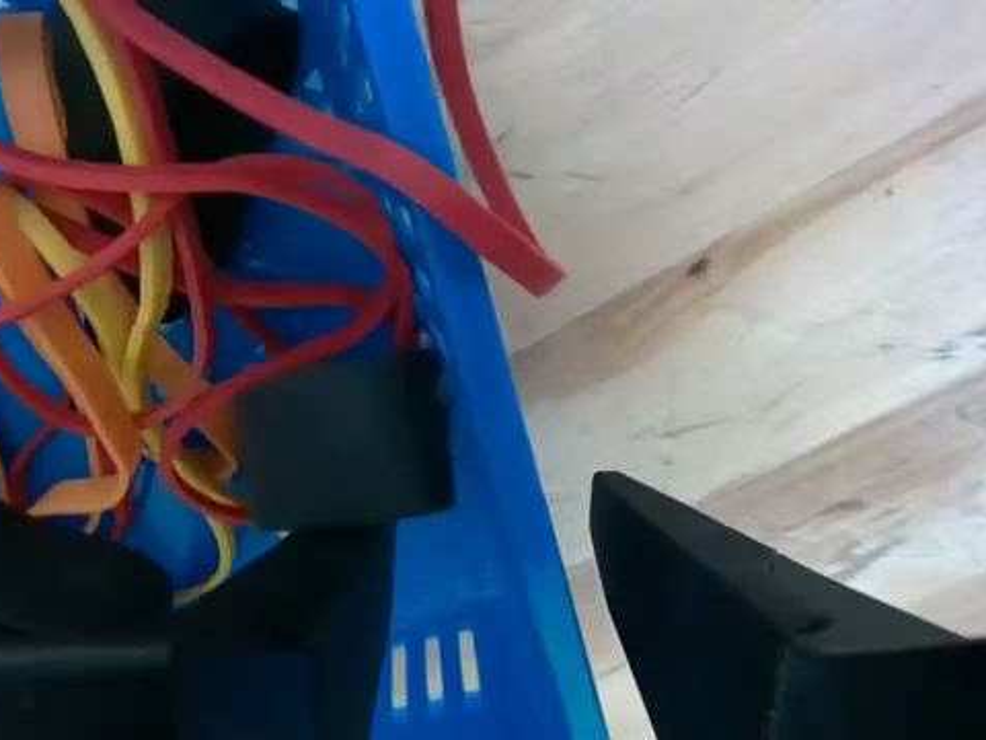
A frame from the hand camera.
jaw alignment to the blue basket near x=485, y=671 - left 0.0 cm and down 4.2 cm
